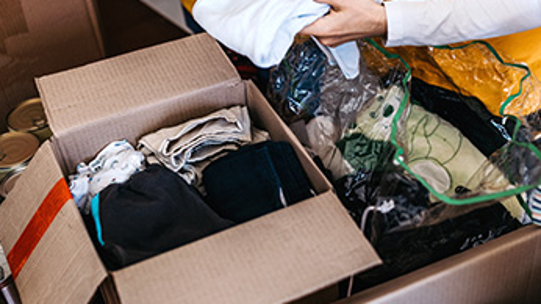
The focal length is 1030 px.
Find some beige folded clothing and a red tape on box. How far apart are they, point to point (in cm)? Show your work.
Beige folded clothing: at (200, 141), depth: about 172.5 cm
Red tape on box: at (38, 226), depth: about 160.5 cm
Gap in the image plane: about 26.5 cm
Depth gap = 172.5 - 160.5 = 12.0 cm
Total distance = sqrt(gap in the image plane^2 + depth gap^2) = sqrt(26.5^2 + 12.0^2) = 29.1 cm
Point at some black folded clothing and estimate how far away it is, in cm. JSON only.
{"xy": [150, 217], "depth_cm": 156.8}
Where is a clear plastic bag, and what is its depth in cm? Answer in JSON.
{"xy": [421, 144], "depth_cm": 164.8}
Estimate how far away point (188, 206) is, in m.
1.596
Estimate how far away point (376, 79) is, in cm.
177.7
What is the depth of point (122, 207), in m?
1.581
